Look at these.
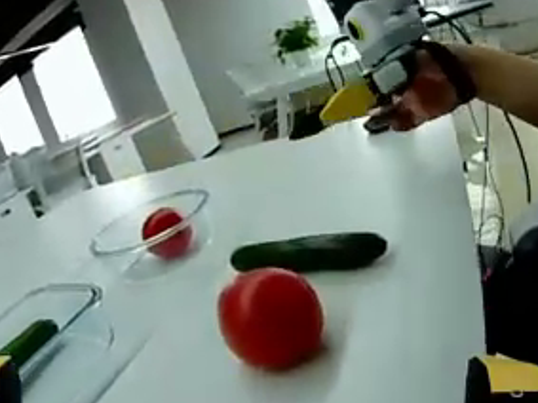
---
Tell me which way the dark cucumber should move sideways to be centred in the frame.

left

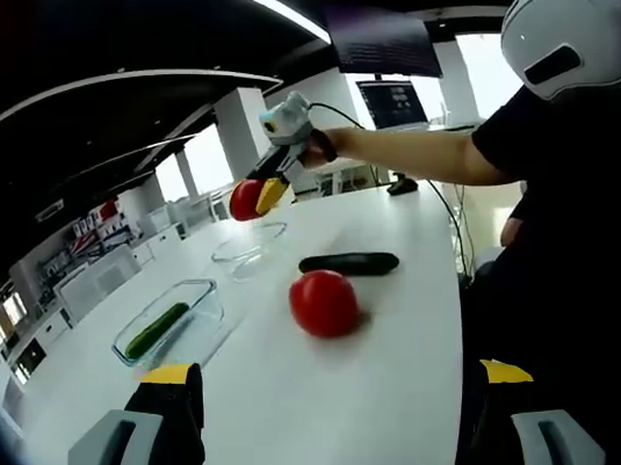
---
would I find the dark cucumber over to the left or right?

left

